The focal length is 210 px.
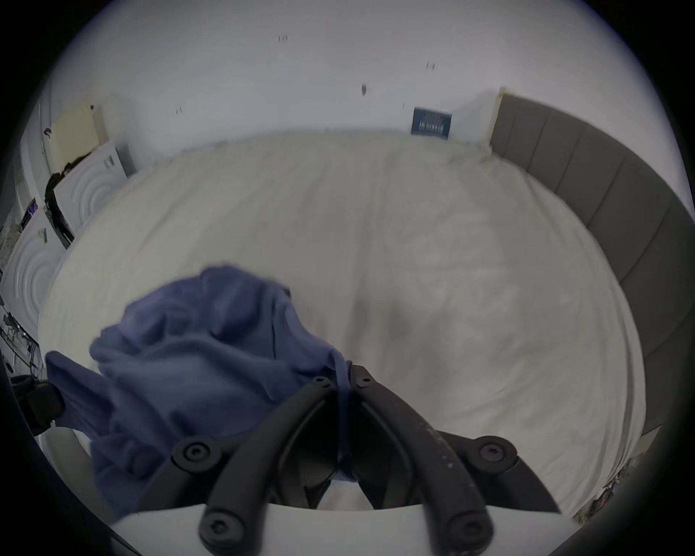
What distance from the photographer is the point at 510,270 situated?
0.206 metres

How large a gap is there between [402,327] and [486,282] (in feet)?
0.383

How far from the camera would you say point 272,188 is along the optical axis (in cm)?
32.4

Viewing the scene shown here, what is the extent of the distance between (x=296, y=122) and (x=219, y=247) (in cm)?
84.4

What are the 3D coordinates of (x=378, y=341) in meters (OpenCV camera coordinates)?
(0.026, 0.054, 0.168)

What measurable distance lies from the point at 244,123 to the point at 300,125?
28.8 centimetres

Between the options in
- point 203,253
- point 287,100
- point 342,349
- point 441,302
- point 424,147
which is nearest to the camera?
point 342,349

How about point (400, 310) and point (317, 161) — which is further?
point (317, 161)

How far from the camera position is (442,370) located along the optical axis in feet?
0.493

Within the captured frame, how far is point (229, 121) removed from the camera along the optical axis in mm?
714

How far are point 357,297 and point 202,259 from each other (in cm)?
20.6

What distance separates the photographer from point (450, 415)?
0.128 meters

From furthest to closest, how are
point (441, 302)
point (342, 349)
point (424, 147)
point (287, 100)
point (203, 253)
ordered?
1. point (287, 100)
2. point (424, 147)
3. point (203, 253)
4. point (441, 302)
5. point (342, 349)

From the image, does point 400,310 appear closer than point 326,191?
Yes

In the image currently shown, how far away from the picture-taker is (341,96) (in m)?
0.648

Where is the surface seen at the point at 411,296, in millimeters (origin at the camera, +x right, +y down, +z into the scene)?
(61, 17, 192)

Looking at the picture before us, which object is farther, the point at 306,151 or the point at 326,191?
the point at 306,151

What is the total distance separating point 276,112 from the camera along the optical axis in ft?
2.300

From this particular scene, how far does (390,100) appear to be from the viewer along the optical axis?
640mm

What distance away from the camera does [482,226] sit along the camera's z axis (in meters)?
0.256

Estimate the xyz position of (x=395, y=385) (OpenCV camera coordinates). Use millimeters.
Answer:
(38, 85, 146)

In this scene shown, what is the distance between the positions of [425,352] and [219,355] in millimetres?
166

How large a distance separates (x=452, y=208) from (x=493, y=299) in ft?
0.536
